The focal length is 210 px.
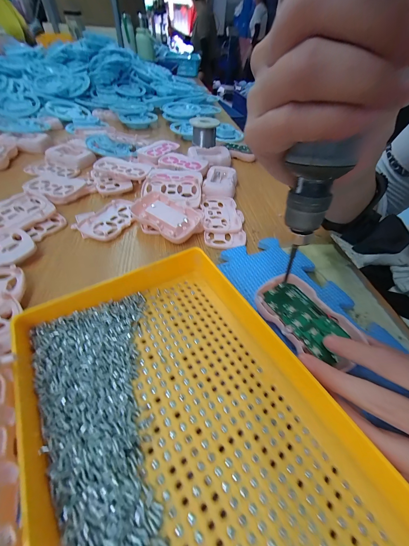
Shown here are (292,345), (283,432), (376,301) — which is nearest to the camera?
(283,432)

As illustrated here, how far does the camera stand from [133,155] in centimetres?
43.3

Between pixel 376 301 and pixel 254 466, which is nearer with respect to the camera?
pixel 254 466

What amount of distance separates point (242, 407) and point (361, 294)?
0.606 ft

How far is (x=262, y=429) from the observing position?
13.1 cm

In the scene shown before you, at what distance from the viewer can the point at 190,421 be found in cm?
13.1

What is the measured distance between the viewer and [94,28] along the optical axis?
116.9 centimetres

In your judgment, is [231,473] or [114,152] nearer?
[231,473]

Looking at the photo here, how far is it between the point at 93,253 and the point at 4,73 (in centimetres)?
75.8

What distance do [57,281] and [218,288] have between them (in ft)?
0.569

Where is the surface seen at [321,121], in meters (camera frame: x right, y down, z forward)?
(0.047, -0.061, 0.085)

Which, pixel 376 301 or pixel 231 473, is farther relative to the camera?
pixel 376 301

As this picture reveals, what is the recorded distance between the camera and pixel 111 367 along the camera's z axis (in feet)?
0.470

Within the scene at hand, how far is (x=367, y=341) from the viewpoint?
167mm

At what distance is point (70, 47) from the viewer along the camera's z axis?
2.227 ft

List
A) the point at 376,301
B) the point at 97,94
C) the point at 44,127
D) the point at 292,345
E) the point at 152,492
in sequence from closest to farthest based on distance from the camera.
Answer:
the point at 152,492, the point at 292,345, the point at 376,301, the point at 44,127, the point at 97,94

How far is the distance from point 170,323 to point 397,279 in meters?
0.291

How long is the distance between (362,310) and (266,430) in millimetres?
161

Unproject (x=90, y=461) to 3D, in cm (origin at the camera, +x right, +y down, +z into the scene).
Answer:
(-5.9, 9.7, 10.9)

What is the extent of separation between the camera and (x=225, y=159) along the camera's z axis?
420mm

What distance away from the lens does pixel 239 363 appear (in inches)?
6.14

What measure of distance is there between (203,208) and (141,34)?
5.429 feet

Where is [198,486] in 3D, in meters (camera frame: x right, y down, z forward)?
(-0.003, 0.114, 0.113)
